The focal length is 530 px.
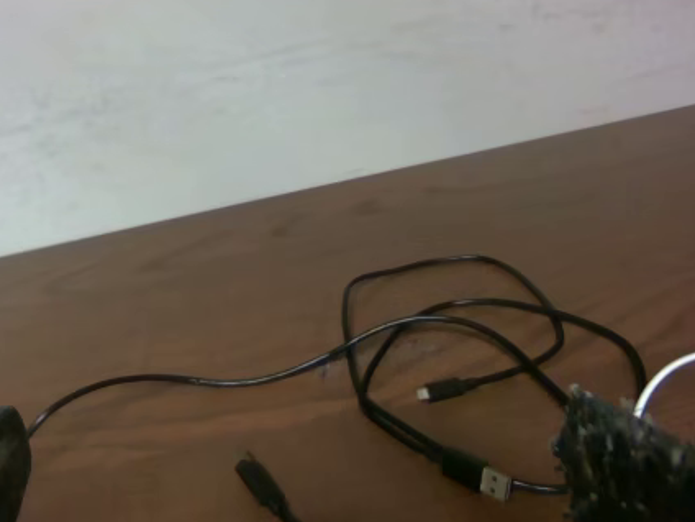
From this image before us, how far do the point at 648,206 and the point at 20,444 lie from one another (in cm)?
50.7

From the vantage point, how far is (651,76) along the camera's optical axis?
62.1 centimetres

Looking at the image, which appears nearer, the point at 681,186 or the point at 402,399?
the point at 402,399

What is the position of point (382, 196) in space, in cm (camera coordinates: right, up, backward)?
(3.5, 6.8, -57.0)

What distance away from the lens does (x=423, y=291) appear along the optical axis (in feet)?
1.38

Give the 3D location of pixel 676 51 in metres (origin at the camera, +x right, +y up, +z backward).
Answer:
(0.347, 0.223, -0.613)

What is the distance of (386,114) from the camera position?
23.06 inches

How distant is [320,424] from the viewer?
31.8 centimetres

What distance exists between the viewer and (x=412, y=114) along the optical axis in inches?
23.28

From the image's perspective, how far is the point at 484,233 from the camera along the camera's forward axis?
1.568ft

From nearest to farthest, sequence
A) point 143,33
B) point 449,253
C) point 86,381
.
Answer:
point 86,381 → point 449,253 → point 143,33

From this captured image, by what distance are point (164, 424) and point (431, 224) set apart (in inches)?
11.63

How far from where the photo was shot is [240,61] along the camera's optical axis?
20.83 inches

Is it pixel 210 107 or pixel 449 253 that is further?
pixel 210 107

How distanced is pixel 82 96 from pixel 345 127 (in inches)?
10.88

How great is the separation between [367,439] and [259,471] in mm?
64

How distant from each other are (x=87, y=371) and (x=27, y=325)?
4.52 inches

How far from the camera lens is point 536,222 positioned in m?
0.48

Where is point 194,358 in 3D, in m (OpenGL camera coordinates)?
(-0.114, -0.072, -0.384)

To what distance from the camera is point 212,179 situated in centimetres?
58.5

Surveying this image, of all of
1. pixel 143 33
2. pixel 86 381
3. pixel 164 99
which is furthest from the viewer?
pixel 164 99

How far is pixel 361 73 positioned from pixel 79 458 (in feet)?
1.45

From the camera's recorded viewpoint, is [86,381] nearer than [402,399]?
No
